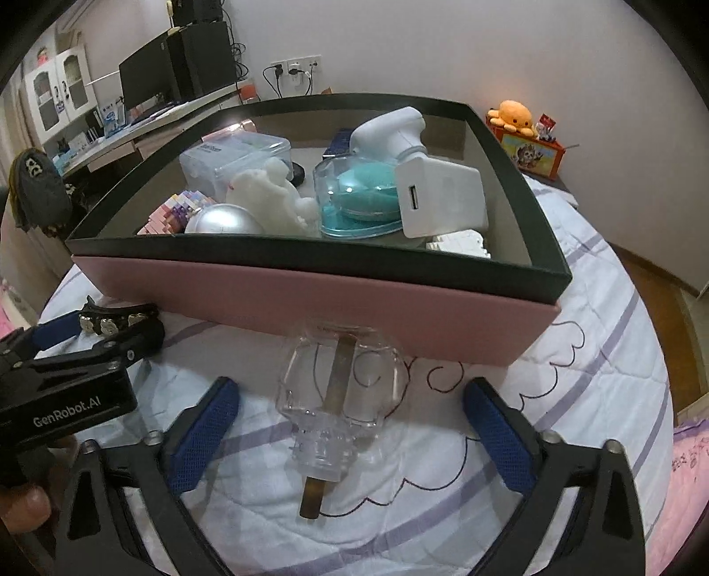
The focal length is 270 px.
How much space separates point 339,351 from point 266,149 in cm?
13.9

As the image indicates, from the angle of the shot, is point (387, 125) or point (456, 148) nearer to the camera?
point (387, 125)

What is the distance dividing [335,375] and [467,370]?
5.8 cm

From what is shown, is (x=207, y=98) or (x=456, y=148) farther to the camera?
(x=207, y=98)

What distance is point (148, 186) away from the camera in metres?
0.18

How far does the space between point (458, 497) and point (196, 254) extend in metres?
0.14

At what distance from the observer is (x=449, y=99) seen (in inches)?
34.88

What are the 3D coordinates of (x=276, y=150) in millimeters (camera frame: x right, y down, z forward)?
(-48, -101, 156)

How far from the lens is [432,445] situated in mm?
93

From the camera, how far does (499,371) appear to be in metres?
0.11

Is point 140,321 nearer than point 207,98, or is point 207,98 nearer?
point 140,321

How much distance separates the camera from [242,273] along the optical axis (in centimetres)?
9.0

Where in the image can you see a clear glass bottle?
(341, 399)

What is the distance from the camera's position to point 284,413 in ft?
0.33

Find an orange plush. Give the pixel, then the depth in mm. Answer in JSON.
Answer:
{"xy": [516, 113], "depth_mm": 691}

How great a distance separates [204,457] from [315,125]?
11.62 inches

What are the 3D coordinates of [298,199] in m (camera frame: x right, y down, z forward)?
(-0.026, -0.053, 0.132)

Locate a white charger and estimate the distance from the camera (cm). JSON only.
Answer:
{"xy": [439, 200], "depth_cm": 12.0}

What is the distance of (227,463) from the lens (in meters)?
0.09

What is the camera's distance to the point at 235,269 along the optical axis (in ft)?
0.29

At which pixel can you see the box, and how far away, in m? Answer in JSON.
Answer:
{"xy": [310, 306], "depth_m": 0.098}
